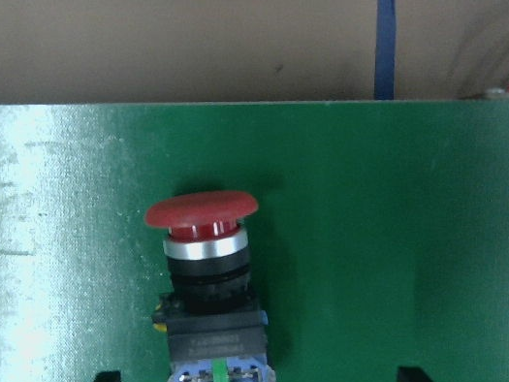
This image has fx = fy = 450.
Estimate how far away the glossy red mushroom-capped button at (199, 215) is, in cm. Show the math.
Real size ≈ 4.0 cm
Opposite edges: (147, 222), (257, 209)
Size in the image = √((257 - 147)² + (222 - 209)²) = 111 px
Distance from the camera = focal length · real size / size in the image = 450 · 4.0 / 111 = 16.2 cm
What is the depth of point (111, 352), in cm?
18.4
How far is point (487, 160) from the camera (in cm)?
17.3
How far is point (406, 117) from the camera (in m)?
0.171
